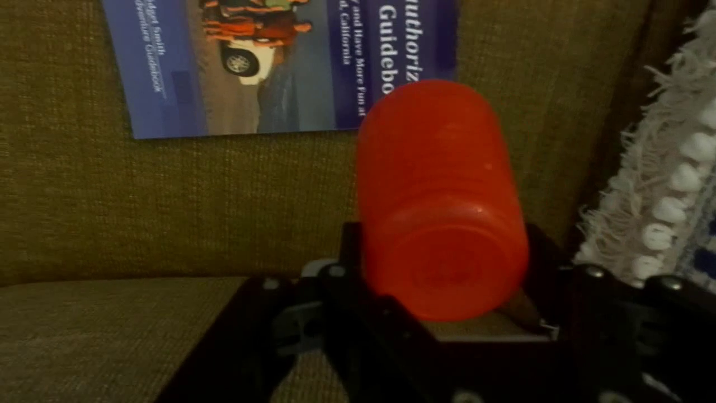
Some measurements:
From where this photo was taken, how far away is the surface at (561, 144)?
31.0 cm.
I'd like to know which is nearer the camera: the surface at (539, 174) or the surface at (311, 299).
The surface at (311, 299).
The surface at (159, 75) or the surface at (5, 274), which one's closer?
The surface at (159, 75).
